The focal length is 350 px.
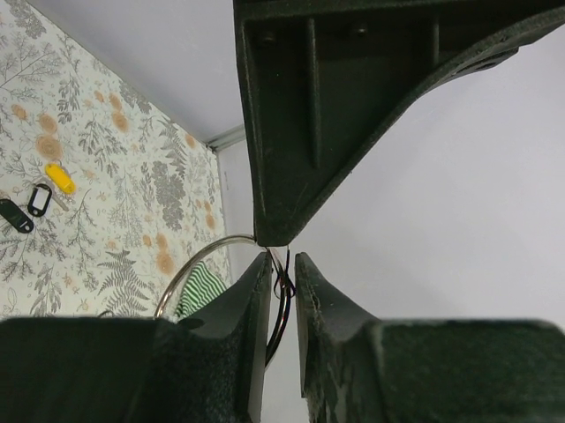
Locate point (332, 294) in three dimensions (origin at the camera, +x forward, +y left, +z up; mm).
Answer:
(97, -13, -22)

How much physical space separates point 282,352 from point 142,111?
60.3cm

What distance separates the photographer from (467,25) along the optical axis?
0.11 metres

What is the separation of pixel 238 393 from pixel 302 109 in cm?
9.0

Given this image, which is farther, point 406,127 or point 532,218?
point 406,127

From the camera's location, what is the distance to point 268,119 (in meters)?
0.12

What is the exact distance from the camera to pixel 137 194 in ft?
2.05

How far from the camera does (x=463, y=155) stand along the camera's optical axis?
74.7 centimetres

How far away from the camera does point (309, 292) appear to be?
3.91 inches

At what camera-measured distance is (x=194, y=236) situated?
2.478 ft

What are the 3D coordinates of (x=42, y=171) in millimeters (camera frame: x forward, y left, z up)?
(464, 329, 60)

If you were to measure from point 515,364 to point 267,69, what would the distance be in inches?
4.33

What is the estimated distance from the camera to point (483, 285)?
0.66 m

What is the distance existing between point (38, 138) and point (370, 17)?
524 mm

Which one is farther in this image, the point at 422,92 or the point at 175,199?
the point at 175,199

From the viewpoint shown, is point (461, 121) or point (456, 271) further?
point (461, 121)

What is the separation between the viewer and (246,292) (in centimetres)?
9.8

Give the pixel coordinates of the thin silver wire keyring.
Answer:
[190,267]
